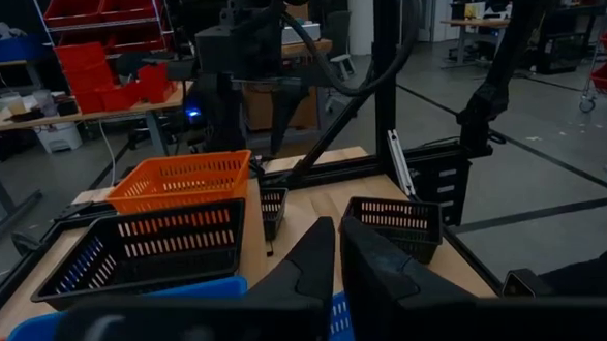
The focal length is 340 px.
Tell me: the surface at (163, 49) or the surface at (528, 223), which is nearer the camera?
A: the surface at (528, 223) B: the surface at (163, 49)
A
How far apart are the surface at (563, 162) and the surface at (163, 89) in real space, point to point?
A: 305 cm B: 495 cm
A
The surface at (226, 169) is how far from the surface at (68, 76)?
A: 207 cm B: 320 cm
A
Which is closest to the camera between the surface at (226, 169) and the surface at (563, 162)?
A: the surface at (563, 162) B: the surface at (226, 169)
B
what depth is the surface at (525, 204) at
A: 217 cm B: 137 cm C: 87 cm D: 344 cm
A
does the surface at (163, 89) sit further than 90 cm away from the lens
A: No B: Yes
B
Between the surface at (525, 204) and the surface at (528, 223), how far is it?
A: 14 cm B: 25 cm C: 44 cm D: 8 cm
B
